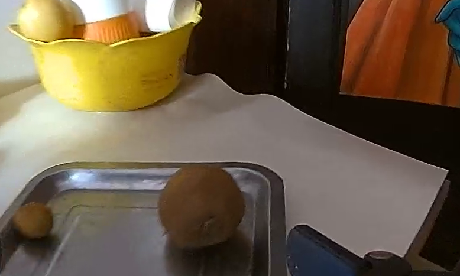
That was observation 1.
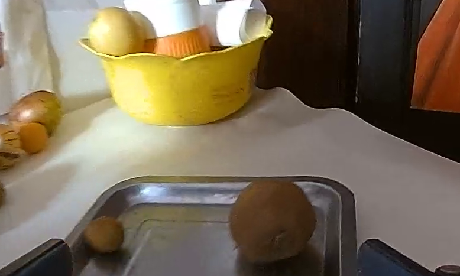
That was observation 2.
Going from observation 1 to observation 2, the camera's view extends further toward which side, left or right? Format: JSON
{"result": "left"}

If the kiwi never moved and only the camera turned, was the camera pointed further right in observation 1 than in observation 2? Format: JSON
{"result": "yes"}

